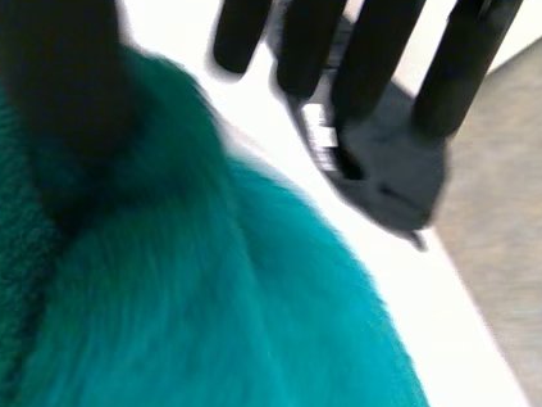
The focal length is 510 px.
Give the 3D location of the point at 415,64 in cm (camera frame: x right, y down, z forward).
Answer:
(24.6, -23.5, 84.5)

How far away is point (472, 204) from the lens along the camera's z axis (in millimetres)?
785

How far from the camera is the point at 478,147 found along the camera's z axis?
810 mm

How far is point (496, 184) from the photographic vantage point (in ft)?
2.499

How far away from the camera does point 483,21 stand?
119 millimetres

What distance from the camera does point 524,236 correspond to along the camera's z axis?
73.1 centimetres

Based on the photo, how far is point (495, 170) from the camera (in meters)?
0.769

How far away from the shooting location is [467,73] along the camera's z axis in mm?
127

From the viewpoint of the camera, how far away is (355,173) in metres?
0.543

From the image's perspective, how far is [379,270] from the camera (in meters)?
0.540

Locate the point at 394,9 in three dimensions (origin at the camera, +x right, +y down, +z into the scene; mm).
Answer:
(33, -52, 132)
